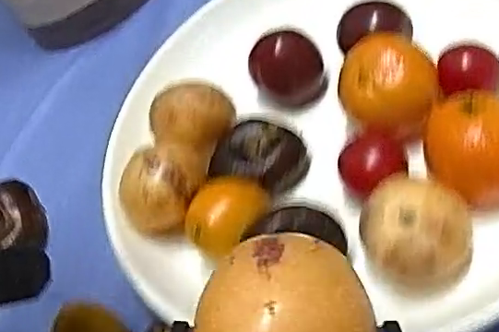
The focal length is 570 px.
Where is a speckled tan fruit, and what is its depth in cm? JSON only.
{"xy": [283, 322], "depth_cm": 10.7}
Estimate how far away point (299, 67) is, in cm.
27.8
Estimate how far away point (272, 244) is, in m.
0.119
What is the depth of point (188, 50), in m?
0.330
